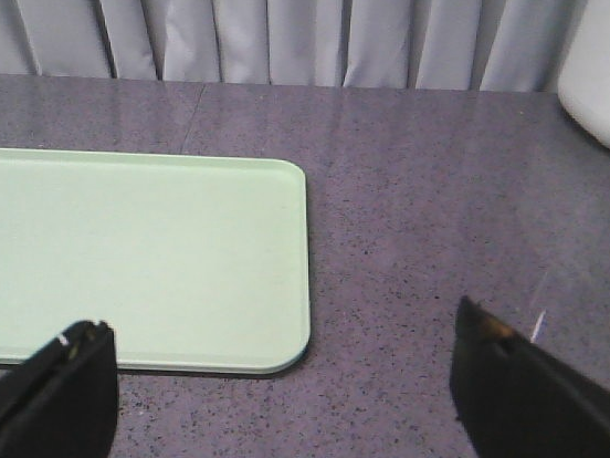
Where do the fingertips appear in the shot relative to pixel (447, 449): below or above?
above

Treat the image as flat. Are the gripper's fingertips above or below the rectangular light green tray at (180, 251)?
below

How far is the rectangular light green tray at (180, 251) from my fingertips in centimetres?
about 34 cm

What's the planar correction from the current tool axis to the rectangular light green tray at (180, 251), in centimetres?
left 8 cm / down 12 cm

